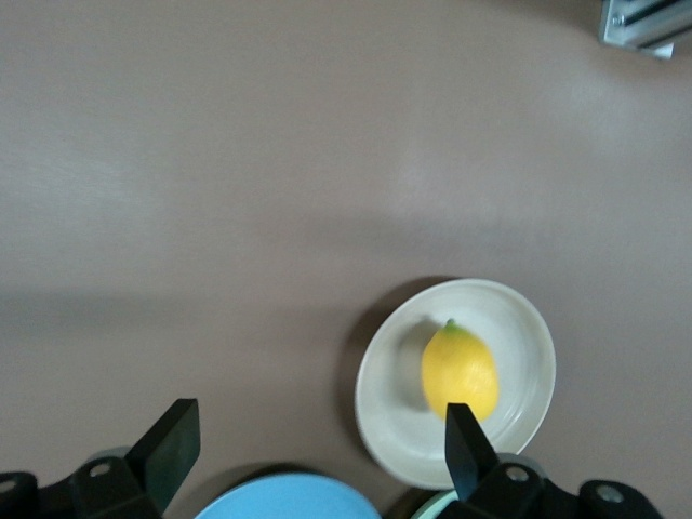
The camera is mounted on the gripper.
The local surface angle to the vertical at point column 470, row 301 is 67 degrees.
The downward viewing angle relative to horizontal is 76 degrees.
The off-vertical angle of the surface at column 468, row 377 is 72 degrees.
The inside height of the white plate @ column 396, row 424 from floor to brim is 2 cm.
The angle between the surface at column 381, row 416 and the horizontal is 25 degrees.
